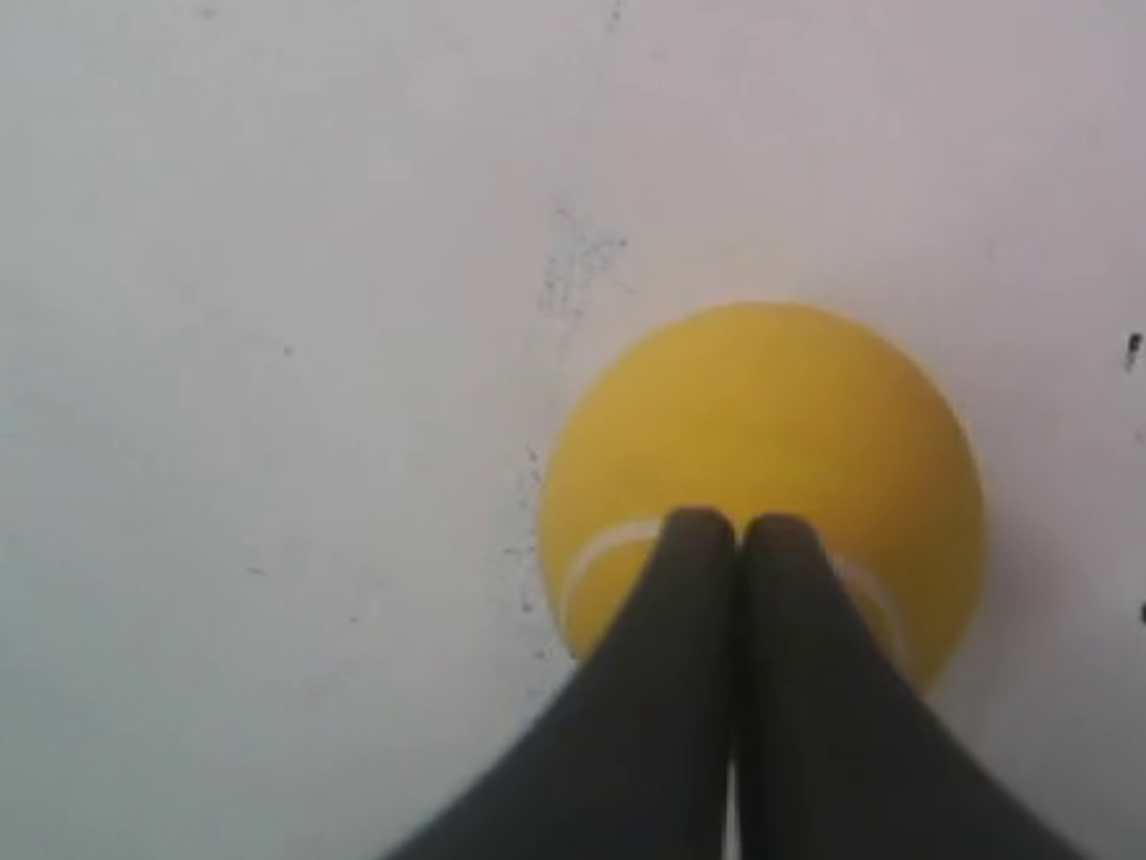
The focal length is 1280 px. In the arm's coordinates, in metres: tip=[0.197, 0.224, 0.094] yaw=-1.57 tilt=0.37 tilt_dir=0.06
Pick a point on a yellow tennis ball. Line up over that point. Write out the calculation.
Yellow tennis ball: at (751, 410)
Spot straight below the gripper: (736, 481)
Offset right in the image ≈ 0.002 m
Offset up in the image ≈ 0.016 m
Image right, in the arm's axes = (cos(yaw), sin(yaw)) = (cos(-1.57), sin(-1.57)) = (0.001, -1.000)
Image up, in the arm's axes = (-sin(yaw), cos(yaw)) = (1.000, 0.001)
Move = offset right × image right + offset up × image up = 0.002 × (0.001, -1.000) + 0.016 × (1.000, 0.001) = (0.016, -0.002) m
Target = tip + move = (0.197, 0.224) + (0.016, -0.002) = (0.213, 0.222) m
Distance to move = √(0.016² + (-0.002)²) = 0.016 m
Lined up already (within 0.02 m)? 0.016 < 0.02, so yes
